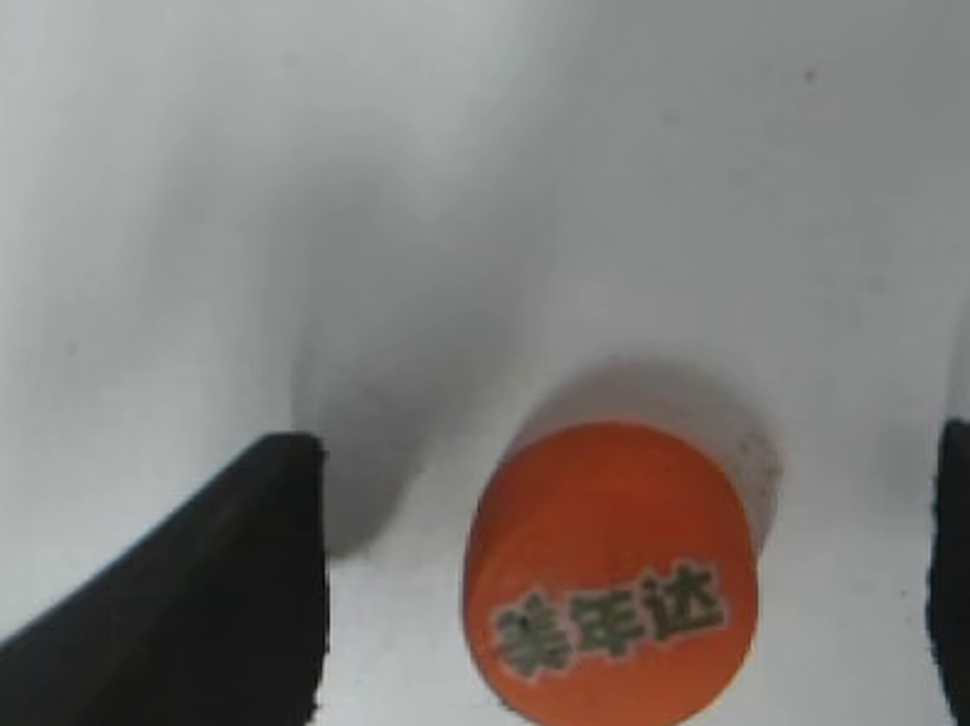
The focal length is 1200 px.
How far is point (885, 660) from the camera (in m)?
0.131
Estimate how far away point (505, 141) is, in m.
0.112
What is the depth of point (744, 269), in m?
0.117
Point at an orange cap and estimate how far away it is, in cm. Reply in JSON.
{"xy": [609, 567], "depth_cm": 10.7}
